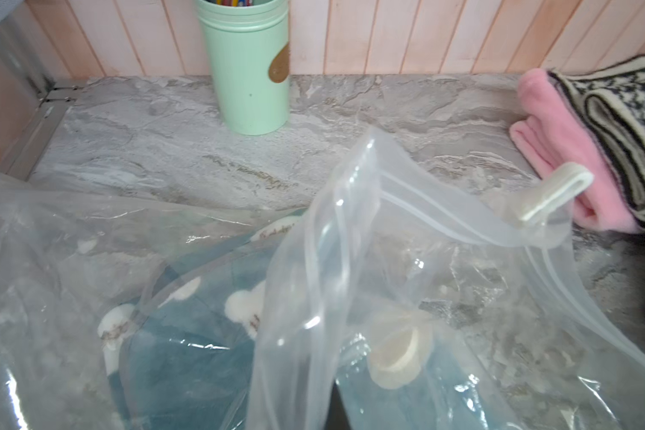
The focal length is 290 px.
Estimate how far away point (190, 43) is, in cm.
45.1
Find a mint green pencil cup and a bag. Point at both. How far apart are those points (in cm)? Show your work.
Mint green pencil cup: at (245, 33), depth ≈ 29.9 cm
Bag: at (536, 362), depth ≈ 26.0 cm
Gap across the image ≈ 40.5 cm
Depth gap = 29.9 - 26.0 = 3.9 cm
Total distance = √(gap across the image² + depth gap²) = √(40.5² + 3.9²) = 40.7 cm
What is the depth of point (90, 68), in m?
0.471
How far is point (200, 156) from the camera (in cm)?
37.6
